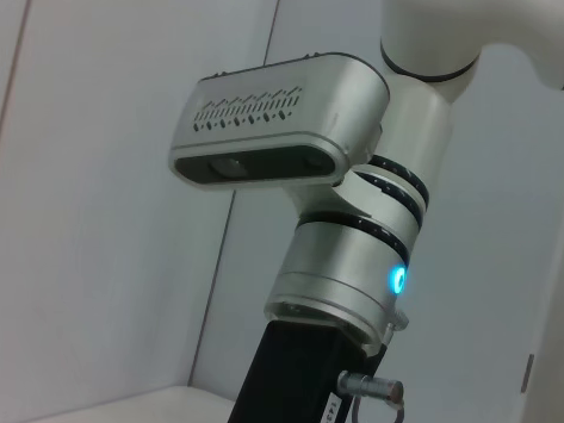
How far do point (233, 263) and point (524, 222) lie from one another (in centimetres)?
36.2

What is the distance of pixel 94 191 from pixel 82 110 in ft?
0.257

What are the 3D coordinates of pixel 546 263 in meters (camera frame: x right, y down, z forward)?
(0.287, 0.057, 0.779)

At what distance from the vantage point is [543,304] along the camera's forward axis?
77.9 cm

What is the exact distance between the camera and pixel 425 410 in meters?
0.814

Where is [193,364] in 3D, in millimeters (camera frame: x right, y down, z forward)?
(-113, 197, 933)

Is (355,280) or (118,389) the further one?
(118,389)

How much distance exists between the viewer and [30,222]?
0.623 m

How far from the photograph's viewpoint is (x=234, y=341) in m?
0.919

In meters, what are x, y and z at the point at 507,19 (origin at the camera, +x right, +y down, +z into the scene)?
(0.122, -0.104, 0.394)

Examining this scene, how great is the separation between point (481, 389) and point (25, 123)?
53.8cm

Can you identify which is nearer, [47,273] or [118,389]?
[47,273]

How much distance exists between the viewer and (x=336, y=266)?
1.208ft

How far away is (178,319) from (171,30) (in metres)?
0.339

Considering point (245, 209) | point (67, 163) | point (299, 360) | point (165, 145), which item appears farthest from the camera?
point (245, 209)

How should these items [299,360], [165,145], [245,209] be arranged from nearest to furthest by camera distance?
[299,360]
[165,145]
[245,209]

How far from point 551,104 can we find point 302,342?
545 mm

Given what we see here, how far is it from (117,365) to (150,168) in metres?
0.213

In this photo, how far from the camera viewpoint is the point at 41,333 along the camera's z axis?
0.662 m

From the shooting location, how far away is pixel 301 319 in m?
0.370

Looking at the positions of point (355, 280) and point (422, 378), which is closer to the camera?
point (355, 280)

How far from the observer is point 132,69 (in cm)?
70.7

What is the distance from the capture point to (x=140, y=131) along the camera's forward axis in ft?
2.415
